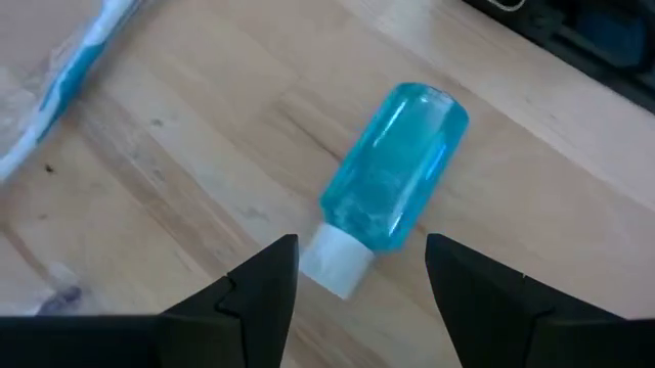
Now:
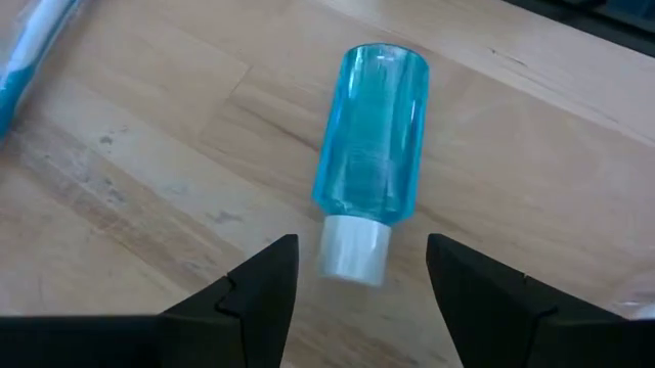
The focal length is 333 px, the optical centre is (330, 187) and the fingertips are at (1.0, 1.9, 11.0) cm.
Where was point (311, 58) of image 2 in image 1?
[356, 78]
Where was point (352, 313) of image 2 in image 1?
[347, 321]
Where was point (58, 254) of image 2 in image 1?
[103, 220]
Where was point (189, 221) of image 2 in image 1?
[220, 211]
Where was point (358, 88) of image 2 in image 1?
[395, 122]
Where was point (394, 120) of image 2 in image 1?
[420, 159]
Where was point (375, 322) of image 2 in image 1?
[367, 333]
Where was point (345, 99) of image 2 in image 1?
[379, 131]
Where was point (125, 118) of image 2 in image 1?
[177, 105]
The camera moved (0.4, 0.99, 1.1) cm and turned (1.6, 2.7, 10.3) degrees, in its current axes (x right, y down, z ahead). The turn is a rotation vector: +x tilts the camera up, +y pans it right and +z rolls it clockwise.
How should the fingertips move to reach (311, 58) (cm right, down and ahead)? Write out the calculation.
Match in image 1: (356, 78)
Lens distortion: small
With the camera's turn undone = (356, 78) rotated by (-1.6, -2.7, -10.3) degrees = (321, 87)
Disparity in y = 87 − 58 = 29 px
Pixels from centre = 87 − 187 = -100 px
Depth = (focal length × move down − pixels from centre × move ahead) / disparity = (333 × 0.99 − (-100) × 1.1) / 29 = (329.67 − (-110)) / 29 = 439.67 / 29 = 15.2 cm
Right of the camera = (x − centre x) × depth / focal length = (311 − 330) × 15.2 / 333 = -0.9 cm
Down from the camera = (y − centre y) × depth / focal length = (58 − 187) × 15.2 / 333 = -5.9 cm
From the fingertips = (right, down, depth) − fingertips = (-0.9, -5.9, 15.2) − (1.0, 1.9, 11.0) = (-1.9, -7.8, 4.2) cm
Between the fingers? no
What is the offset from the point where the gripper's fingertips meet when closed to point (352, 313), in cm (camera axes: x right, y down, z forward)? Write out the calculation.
Match in image 1: (347, 321)
Lens distortion: small
With the camera's turn undone = (347, 321) rotated by (-1.6, -2.7, -10.3) degrees = (356, 328)
Disparity in y = 328 − 313 = 15 px
Pixels from centre = 328 − 187 = 141 px
Depth = (focal length × move down − pixels from centre × move ahead) / disparity = (333 × 0.99 − 141 × 1.1) / 15 = (329.67 − 155.1) / 15 = 174.57 / 15 = 11.6 cm
Right of the camera = (x − centre x) × depth / focal length = (352 − 330) × 11.6 / 333 = 0.8 cm
Down from the camera = (y − centre y) × depth / focal length = (313 − 187) × 11.6 / 333 = 4.4 cm
From the fingertips = (right, down, depth) − fingertips = (0.8, 4.4, 11.6) − (1.0, 1.9, 11.0) = (-0.2, 2.5, 0.6) cm
Between the fingers? no
